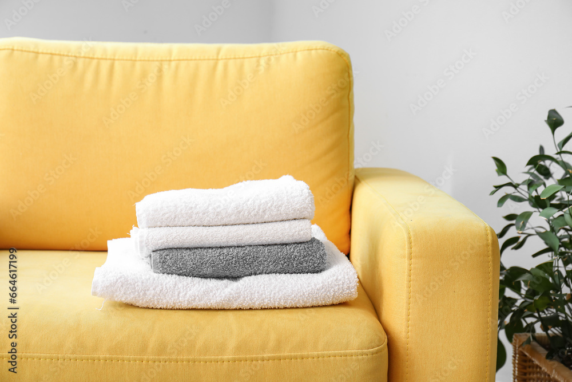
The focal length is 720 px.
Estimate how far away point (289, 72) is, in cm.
132.6
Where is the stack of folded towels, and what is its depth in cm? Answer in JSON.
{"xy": [227, 251], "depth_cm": 100.4}
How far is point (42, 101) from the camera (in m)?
1.296
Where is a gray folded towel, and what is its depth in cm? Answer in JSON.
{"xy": [240, 260], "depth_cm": 100.4}
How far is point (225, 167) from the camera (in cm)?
130.7
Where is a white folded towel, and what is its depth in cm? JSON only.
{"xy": [222, 291], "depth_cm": 98.7}
